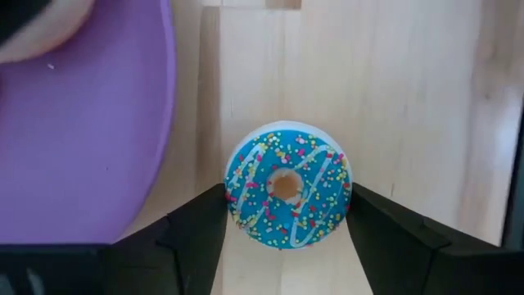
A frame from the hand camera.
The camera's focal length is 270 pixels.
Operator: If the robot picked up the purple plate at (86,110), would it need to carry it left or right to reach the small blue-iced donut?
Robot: right
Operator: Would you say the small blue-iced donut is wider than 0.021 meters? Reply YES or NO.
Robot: YES
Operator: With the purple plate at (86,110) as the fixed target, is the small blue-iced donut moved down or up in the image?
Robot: up
